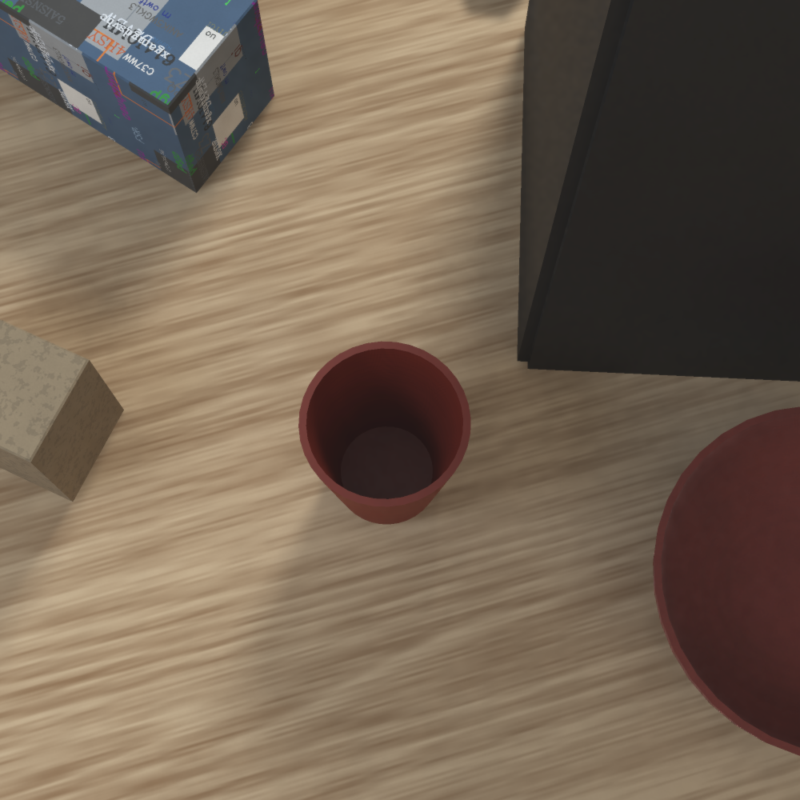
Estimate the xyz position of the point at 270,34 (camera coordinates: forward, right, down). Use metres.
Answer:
(0.645, -0.065, -0.183)

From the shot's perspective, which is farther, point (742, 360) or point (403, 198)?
point (403, 198)

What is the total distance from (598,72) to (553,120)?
0.111 metres

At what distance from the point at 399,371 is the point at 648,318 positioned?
103mm

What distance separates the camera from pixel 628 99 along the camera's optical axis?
366 millimetres

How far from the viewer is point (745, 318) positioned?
520mm

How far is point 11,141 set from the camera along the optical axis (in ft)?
2.056

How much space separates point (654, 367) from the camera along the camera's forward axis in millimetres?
581

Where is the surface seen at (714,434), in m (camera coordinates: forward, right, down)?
(0.582, 0.142, 0.015)

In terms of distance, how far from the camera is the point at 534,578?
0.562 metres

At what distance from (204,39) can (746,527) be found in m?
0.315

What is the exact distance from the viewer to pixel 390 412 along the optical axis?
1.853 feet

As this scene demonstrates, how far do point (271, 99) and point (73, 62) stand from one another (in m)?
0.106

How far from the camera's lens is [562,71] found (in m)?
0.443

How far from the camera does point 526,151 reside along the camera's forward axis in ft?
1.944

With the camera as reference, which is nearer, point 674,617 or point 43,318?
point 674,617

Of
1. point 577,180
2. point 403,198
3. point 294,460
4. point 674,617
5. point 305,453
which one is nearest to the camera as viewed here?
point 577,180
